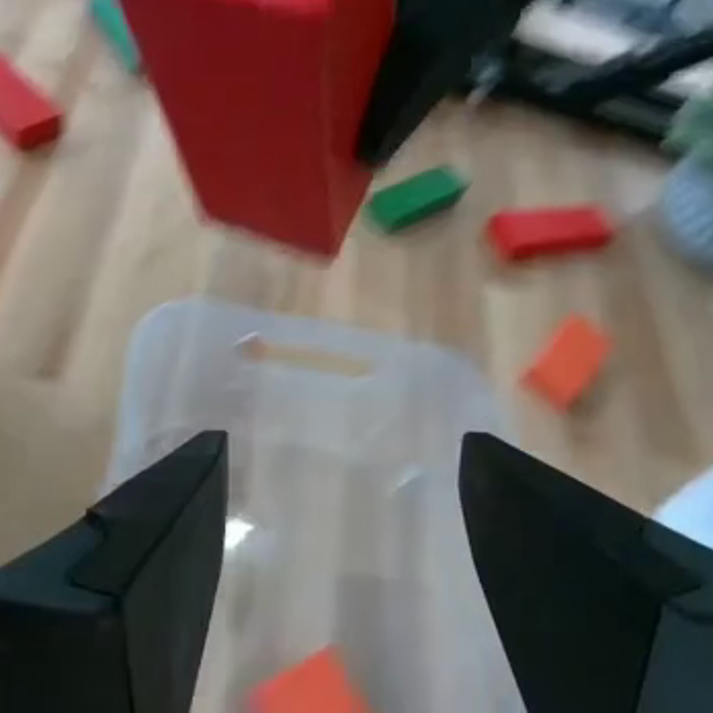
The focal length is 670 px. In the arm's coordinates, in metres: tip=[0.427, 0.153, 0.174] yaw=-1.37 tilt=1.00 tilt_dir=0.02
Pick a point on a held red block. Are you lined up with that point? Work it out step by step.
Held red block: at (257, 99)
Going straight down, the gripper lands at: (200, 672)
Gap right in the image ≈ -0.025 m (measured in the arm's xy plane; from this camera angle, the point appears right of the landing spot)
Gap up in the image ≈ 0.053 m
Image right, in the arm's axes = (cos(yaw), sin(yaw)) = (cos(-1.37), sin(-1.37)) = (0.199, -0.980)
Image up, in the arm's axes = (-sin(yaw), cos(yaw)) = (0.980, 0.199)
Move = gap right × image right + gap up × image up = -0.025 × (0.199, -0.980) + 0.053 × (0.980, 0.199) = (0.047, 0.035) m
New position = tip + move = (0.427, 0.153) + (0.047, 0.035) = (0.474, 0.188) m
Length of the move = √(0.047² + 0.035²) = 0.059 m
Lined up (within 0.02 m)? 0.059 ≥ 0.02, so no
